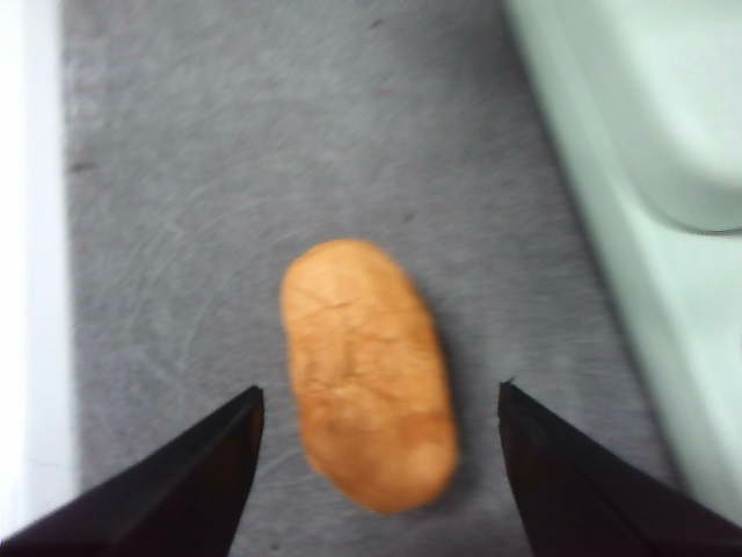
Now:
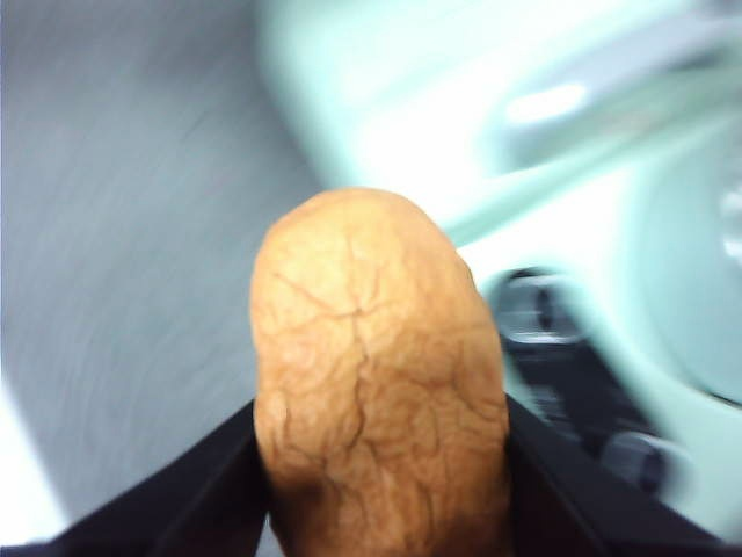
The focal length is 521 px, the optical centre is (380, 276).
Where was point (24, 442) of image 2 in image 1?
[63, 303]
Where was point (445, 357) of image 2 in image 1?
moved
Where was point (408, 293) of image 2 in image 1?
moved
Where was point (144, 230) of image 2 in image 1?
[297, 110]
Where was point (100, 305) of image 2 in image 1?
[216, 176]
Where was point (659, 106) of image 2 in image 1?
out of view
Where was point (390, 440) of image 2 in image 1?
moved
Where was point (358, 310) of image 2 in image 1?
moved
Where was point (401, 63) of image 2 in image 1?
out of view
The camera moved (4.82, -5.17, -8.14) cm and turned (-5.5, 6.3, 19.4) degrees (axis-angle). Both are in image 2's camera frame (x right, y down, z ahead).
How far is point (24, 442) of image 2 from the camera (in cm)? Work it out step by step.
Same point in image 1: (63, 303)
Lens distortion: small
With the camera's turn undone = (63, 303) rotated by (5.5, -6.3, -19.4) degrees = (5, 375)
Shift in y = 375 - 442 = -67 px
Pixels from centre = 375 - 276 = 99 px
Depth = (focal length * move down - pixels from centre * move ahead) / shift = (521 * (-5.17) - 99 * (-8.14)) / (-67) = (-2693.57 - (-805.86)) / (-67) = -1887.71 / (-67) = 28.2 cm
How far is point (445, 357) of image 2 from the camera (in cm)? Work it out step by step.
Same point in image 1: it moved, so can't triangulate
Depth ≈ 8.8 cm
